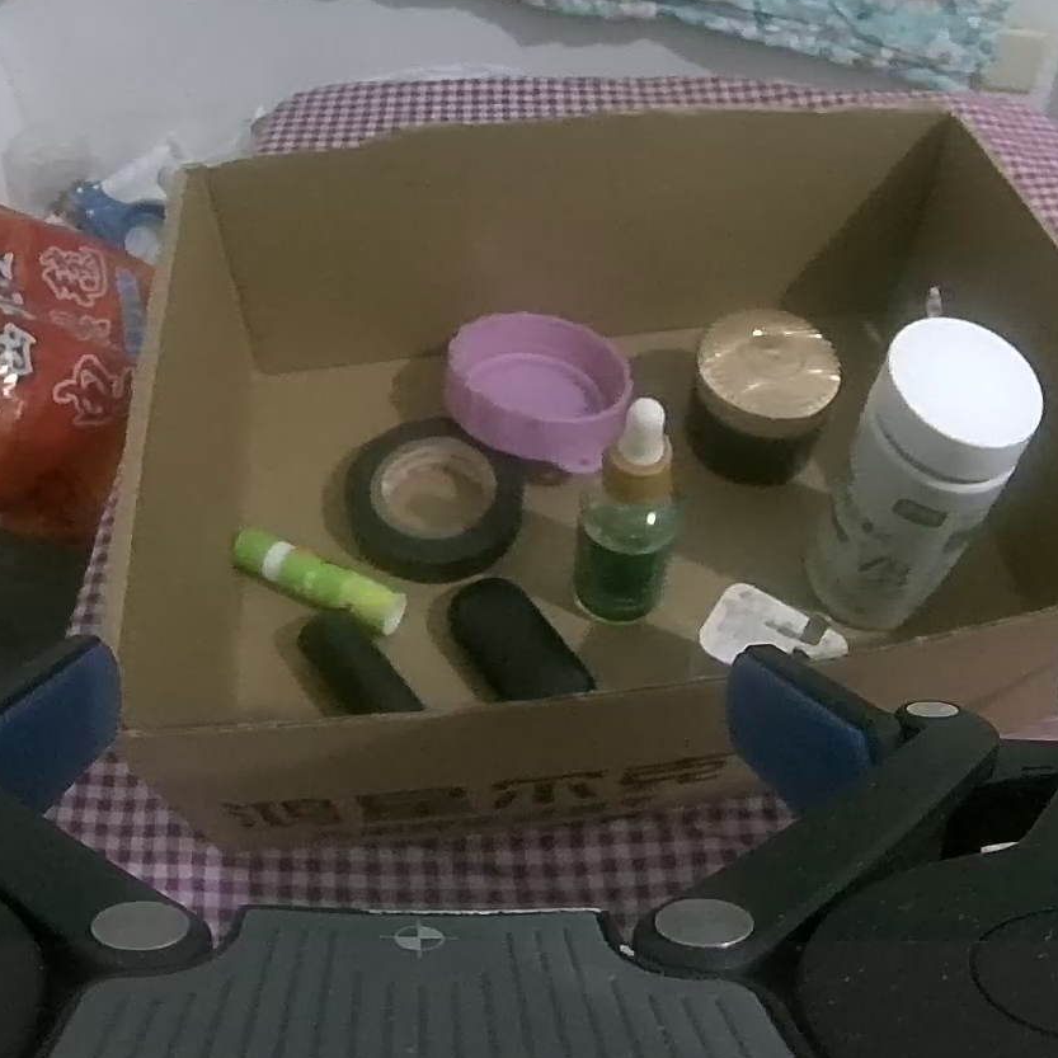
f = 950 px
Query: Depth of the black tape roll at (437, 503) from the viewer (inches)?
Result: ~14.5 in
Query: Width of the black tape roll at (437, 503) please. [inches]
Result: ~2.8 in
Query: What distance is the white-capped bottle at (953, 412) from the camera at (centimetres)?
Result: ~23.6 cm
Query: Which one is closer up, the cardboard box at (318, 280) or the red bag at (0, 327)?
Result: the cardboard box
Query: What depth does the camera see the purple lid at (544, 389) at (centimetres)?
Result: ~38.5 cm
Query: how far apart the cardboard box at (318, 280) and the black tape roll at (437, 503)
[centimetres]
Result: ~9.8 cm
